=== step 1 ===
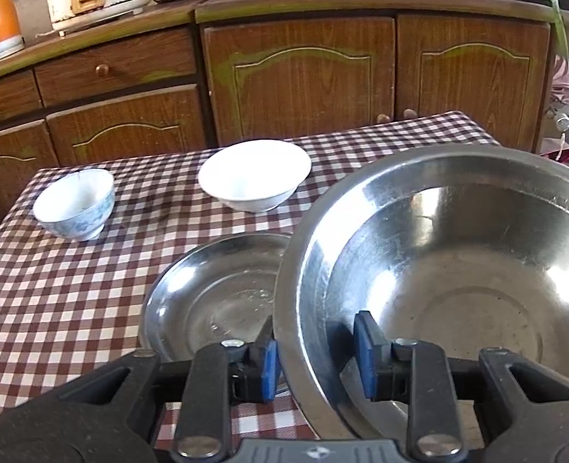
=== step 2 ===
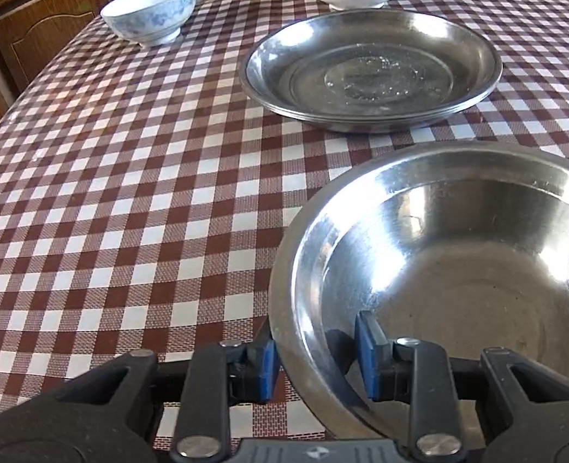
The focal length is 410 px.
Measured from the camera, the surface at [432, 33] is 33.3 centimeters away.
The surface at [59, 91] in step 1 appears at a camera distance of 74.6 centimeters.
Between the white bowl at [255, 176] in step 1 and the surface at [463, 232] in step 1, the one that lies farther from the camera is the white bowl at [255, 176] in step 1.
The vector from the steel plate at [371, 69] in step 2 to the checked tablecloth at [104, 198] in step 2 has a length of 24.4 centimeters.
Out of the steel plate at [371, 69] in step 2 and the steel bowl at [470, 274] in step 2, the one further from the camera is the steel plate.
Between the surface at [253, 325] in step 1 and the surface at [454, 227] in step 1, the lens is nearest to the surface at [454, 227] in step 1.
